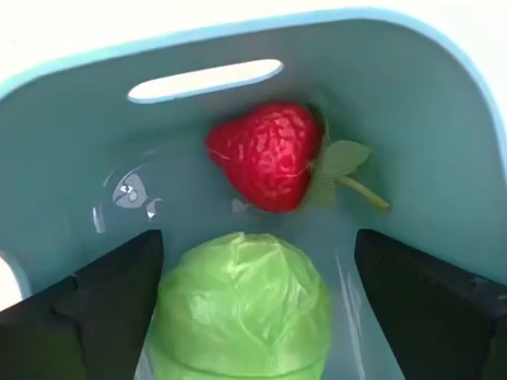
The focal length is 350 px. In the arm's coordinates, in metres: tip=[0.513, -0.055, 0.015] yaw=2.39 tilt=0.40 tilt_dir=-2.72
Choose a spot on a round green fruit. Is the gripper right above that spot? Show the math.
Round green fruit: pixel (238, 304)
Going straight down, the gripper lands at: (262, 248)
Offset right in the image ≈ -0.012 m
Offset up in the image ≈ -0.010 m
Image right, in the arm's axes = (cos(yaw), sin(yaw)) = (cos(2.39), sin(2.39)) = (-0.731, 0.683)
Image up, in the arm's axes = (-sin(yaw), cos(yaw)) = (-0.683, -0.731)
Move = offset right · image right + offset up · image up = -0.012 · (-0.731, 0.683) + (-0.010) · (-0.683, -0.731) = (0.016, -0.001) m
New position = tip + move = (0.513, -0.055) + (0.016, -0.001) = (0.529, -0.056) m
Length of the move = √(0.016² + (-0.001)²) = 0.016 m
Lined up (within 0.02 m)? 0.016 < 0.02, so yes
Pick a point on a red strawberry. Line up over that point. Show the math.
Red strawberry: pixel (267, 152)
Going straight down, the gripper lands at: (262, 248)
Offset right in the image ≈ -0.002 m
Offset up in the image ≈ 0.028 m
Image right, in the arm's axes = (cos(yaw), sin(yaw)) = (cos(2.39), sin(2.39)) = (-0.731, 0.683)
Image up, in the arm's axes = (-sin(yaw), cos(yaw)) = (-0.683, -0.731)
Move = offset right · image right + offset up · image up = -0.002 · (-0.731, 0.683) + 0.028 · (-0.683, -0.731) = (-0.018, -0.022) m
New position = tip + move = (0.513, -0.055) + (-0.018, -0.022) = (0.495, -0.077) m
Length of the move = √((-0.018)² + (-0.022)²) = 0.028 m
Lined up before the move (within 0.02 m)? 0.028 ≥ 0.02, so no
